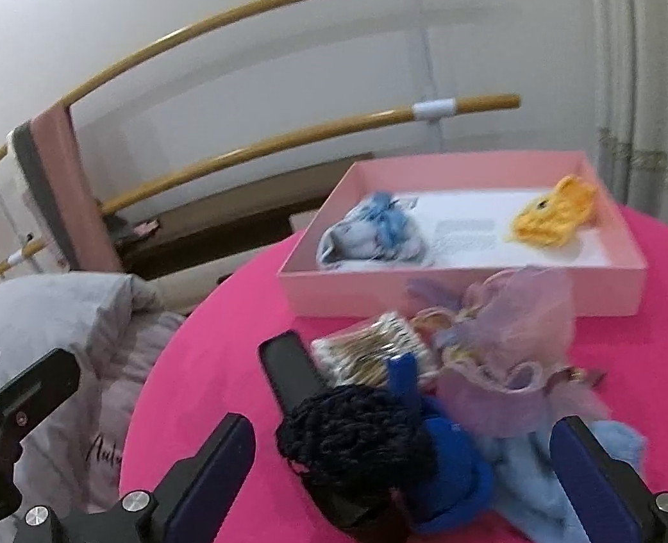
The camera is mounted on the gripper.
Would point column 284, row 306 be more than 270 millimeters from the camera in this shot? Yes
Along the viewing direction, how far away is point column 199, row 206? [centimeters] 157.0 centimeters
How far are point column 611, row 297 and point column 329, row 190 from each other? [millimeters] 1142 millimeters
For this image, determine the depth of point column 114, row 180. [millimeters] 1582 millimeters
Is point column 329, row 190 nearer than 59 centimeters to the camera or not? No
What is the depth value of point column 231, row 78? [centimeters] 136.4 centimeters
